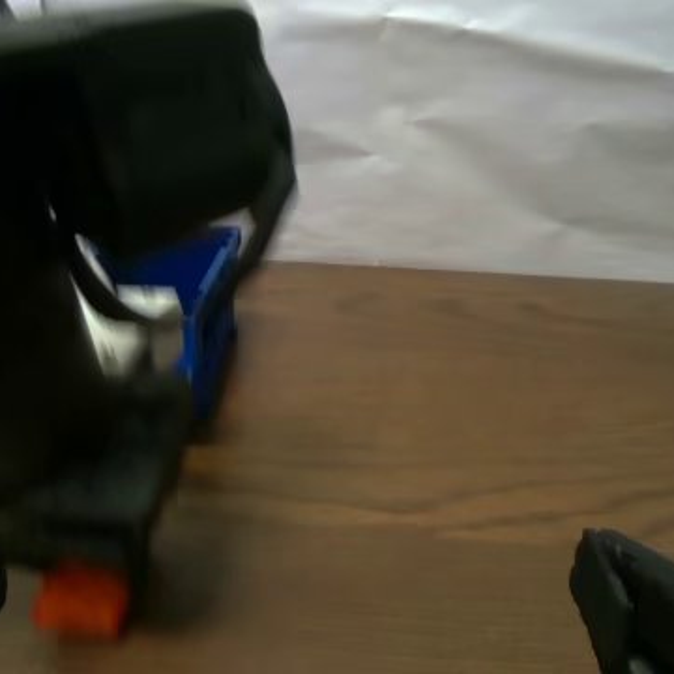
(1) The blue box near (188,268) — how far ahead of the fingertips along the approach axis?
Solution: about 15.4 in
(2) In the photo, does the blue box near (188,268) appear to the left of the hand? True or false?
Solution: true
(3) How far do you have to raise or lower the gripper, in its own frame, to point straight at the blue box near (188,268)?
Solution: 4.3 in down
